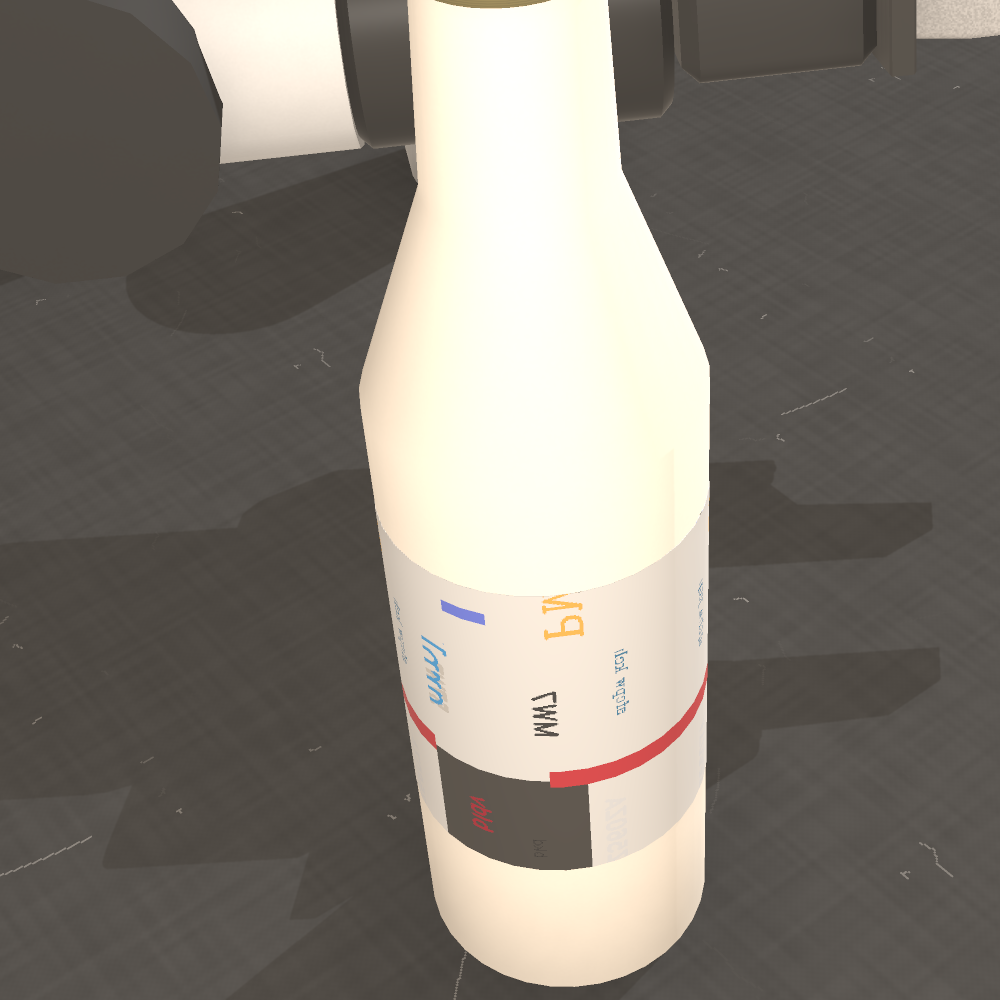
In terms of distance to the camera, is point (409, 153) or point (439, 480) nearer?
point (439, 480)

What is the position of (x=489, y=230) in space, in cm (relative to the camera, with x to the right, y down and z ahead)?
(-0.2, -4.1, 27.7)

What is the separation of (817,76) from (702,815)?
35.7 centimetres

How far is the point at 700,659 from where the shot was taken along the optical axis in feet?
1.132

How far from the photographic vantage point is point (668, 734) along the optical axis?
1.128 ft

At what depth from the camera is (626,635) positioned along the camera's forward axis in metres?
0.319

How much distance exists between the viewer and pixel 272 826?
0.421 m

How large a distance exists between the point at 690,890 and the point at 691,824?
2.2cm

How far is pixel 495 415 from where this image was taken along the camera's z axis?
28.8cm

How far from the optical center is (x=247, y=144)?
45.2 cm

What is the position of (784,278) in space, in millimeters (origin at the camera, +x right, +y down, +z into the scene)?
(88, -68, 566)

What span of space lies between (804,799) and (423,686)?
118mm

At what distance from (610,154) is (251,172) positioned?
37.5 centimetres

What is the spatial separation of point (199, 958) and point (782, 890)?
0.127 meters

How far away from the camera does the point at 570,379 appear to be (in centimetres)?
28.6

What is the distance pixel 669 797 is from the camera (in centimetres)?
35.6

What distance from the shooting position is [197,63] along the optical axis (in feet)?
1.397

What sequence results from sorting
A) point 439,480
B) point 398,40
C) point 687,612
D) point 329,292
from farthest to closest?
point 329,292, point 398,40, point 687,612, point 439,480

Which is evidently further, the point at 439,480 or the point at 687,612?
the point at 687,612

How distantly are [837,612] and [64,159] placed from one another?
0.217 metres

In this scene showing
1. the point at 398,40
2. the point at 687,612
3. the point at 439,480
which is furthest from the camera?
the point at 398,40

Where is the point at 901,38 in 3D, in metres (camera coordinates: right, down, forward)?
(0.089, -0.103, 0.409)

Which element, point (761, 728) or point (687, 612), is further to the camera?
point (761, 728)
